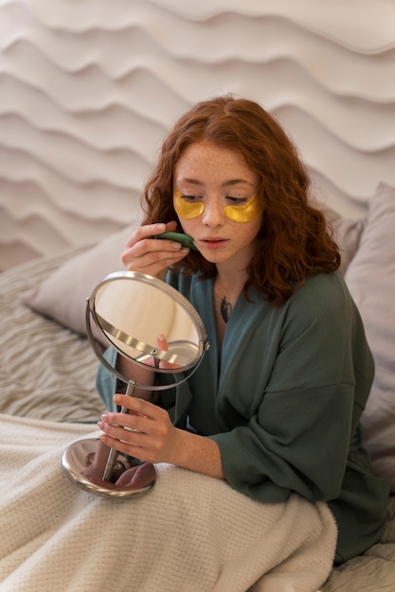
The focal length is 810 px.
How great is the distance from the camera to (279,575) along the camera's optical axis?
1.16 metres

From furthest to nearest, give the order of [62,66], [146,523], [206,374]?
1. [62,66]
2. [206,374]
3. [146,523]

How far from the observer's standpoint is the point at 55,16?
97.4 inches

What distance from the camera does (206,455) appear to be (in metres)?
1.17

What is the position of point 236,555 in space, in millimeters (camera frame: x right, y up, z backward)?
(55, -366, -1136)

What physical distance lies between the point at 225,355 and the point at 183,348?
265mm

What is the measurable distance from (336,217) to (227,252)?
71 cm

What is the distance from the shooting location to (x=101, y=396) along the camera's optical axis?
146 centimetres

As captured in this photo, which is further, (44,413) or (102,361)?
(44,413)

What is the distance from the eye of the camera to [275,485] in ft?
3.94

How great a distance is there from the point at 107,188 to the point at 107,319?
152 cm

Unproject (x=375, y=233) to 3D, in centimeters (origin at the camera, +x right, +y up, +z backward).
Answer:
(36, 13, -165)

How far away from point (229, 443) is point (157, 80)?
1.36 metres

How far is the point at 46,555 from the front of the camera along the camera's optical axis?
3.40 ft

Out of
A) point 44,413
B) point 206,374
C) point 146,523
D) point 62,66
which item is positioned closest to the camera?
point 146,523

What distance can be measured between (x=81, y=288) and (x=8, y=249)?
3.37ft

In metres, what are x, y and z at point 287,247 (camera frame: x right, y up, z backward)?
(0.13, 0.07, -1.19)

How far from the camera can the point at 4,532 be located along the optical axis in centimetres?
107

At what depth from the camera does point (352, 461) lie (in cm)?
133

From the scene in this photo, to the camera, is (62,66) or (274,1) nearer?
(274,1)

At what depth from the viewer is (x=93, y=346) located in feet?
3.71

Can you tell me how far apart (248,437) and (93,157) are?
4.98ft
